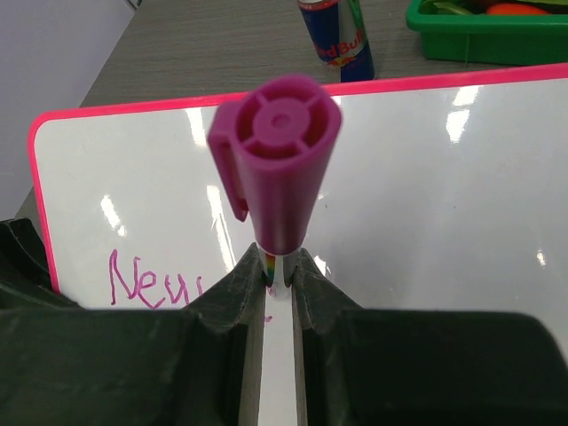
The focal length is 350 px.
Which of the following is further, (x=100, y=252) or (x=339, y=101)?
(x=100, y=252)

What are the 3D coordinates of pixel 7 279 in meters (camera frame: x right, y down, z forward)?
(-0.192, 0.046, 0.238)

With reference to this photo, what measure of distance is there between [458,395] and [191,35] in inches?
25.80

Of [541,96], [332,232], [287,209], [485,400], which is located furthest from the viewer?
[332,232]

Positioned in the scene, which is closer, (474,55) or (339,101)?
(339,101)

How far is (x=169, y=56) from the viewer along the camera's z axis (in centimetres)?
57.6

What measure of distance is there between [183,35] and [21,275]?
486 millimetres

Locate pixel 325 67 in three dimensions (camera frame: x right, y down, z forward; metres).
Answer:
(0.041, -0.150, 0.356)

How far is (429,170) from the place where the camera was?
0.514ft

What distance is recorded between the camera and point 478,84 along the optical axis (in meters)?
0.145

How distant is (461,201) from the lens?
0.154 metres

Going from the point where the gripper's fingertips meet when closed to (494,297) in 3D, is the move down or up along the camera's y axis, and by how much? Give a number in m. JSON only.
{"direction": "down", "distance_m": 0.020}

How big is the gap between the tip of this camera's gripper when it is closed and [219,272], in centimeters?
6.9

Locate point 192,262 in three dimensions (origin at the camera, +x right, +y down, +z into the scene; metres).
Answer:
(-0.056, 0.030, 0.211)

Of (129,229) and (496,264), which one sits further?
(129,229)

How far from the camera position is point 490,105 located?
0.145 meters

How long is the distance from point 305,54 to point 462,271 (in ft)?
1.261

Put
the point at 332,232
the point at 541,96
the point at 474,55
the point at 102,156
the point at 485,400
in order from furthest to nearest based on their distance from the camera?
the point at 474,55, the point at 102,156, the point at 332,232, the point at 541,96, the point at 485,400

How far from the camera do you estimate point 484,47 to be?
1.069 feet

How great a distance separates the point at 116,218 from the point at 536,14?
0.386 m

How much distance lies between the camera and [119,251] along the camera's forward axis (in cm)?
22.8

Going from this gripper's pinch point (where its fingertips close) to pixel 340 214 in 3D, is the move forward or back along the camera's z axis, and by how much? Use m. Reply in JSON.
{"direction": "forward", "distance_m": 0.025}

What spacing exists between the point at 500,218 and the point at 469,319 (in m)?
0.139

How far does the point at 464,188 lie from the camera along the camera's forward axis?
0.153 metres

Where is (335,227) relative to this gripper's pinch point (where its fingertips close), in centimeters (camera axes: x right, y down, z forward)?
(2.8, -1.0, 2.7)

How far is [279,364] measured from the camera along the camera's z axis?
0.200 meters

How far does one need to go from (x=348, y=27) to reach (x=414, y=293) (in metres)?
0.250
